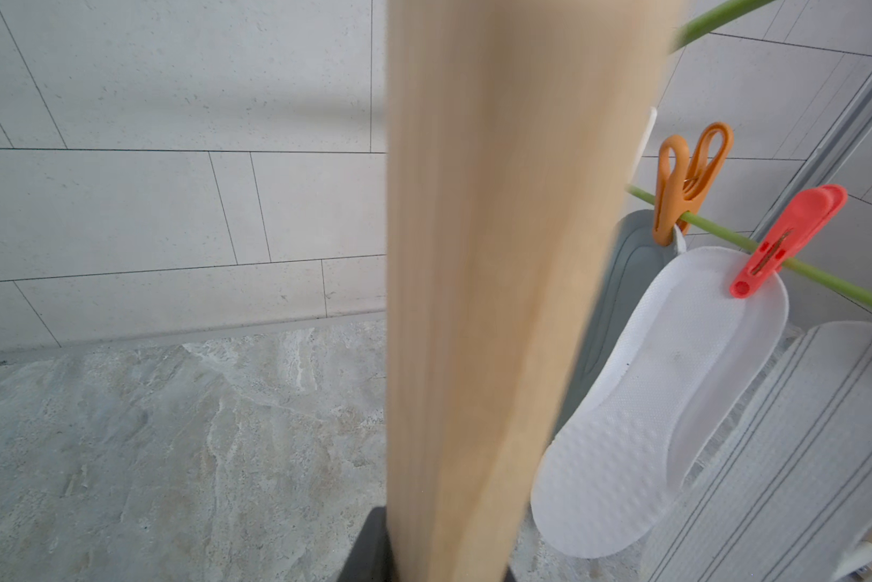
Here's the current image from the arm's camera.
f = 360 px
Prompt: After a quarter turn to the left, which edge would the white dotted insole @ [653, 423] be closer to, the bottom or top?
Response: top

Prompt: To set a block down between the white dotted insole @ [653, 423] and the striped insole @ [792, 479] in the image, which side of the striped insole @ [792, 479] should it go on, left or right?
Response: left

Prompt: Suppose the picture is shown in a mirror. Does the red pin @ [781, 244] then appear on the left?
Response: yes

